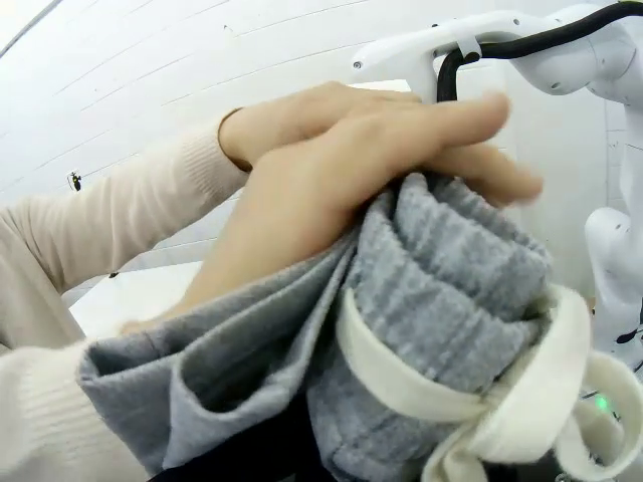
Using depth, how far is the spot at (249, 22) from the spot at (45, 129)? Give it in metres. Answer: Roughly 1.42 metres.
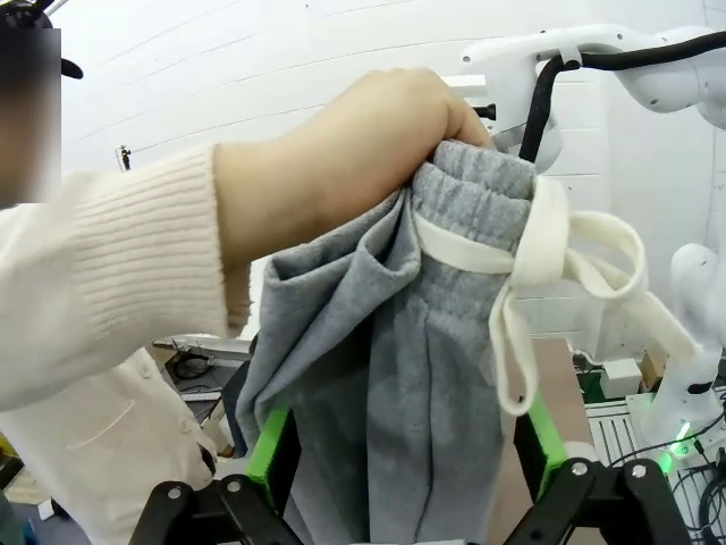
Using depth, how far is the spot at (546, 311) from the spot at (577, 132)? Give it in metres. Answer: Roughly 0.81 metres.
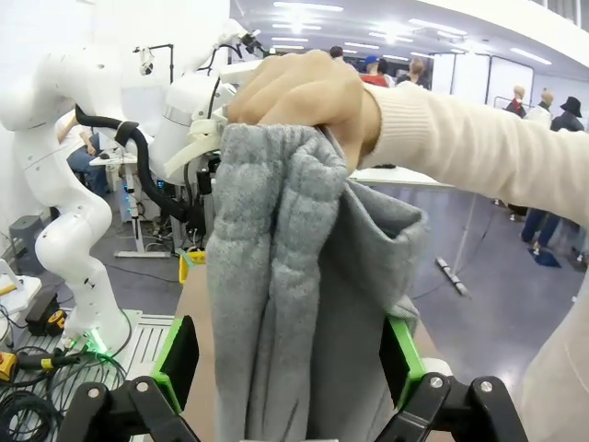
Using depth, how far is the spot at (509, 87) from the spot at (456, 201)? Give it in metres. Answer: Roughly 2.18 metres.
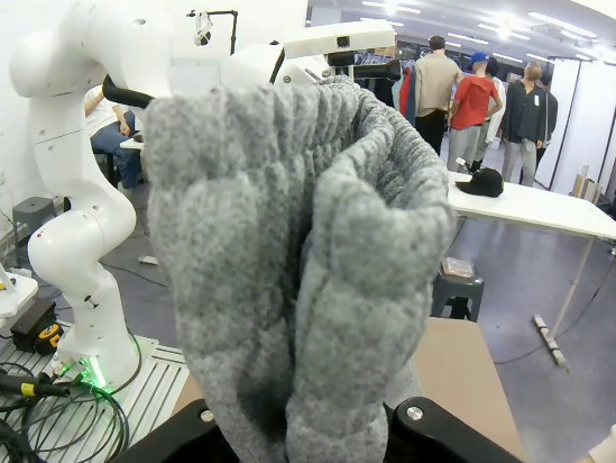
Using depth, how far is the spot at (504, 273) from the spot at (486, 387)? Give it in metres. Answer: Roughly 2.55 metres.
